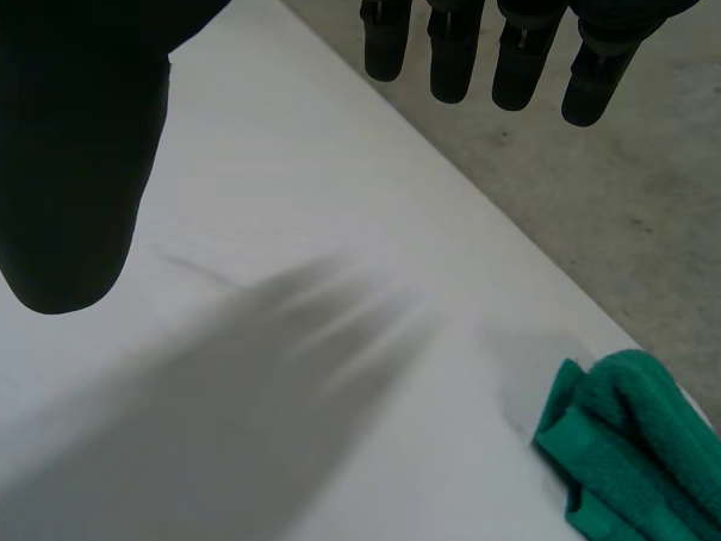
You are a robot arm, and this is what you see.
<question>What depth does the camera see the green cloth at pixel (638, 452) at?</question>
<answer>274 mm</answer>
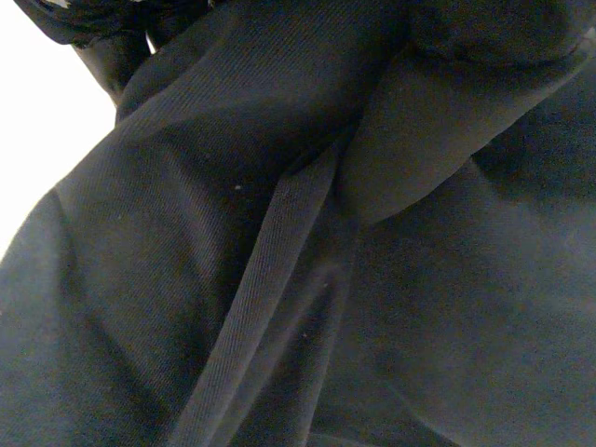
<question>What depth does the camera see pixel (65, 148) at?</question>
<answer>519 mm</answer>
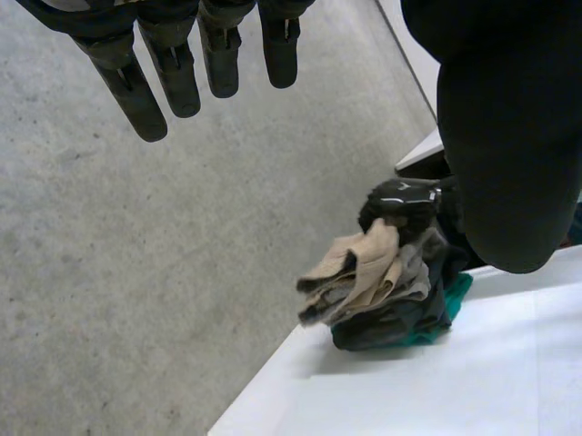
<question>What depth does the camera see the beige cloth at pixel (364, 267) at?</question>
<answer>482 mm</answer>
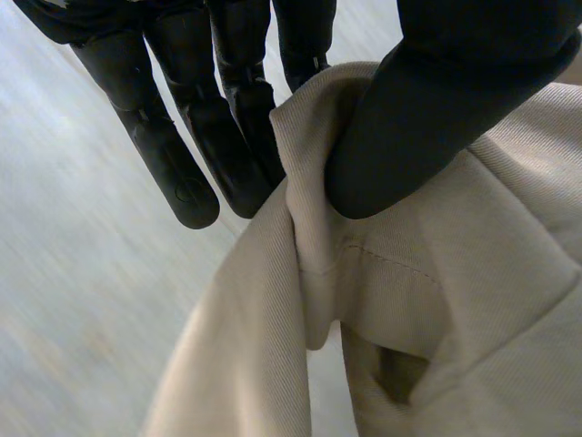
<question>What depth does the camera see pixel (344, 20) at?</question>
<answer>759 mm</answer>
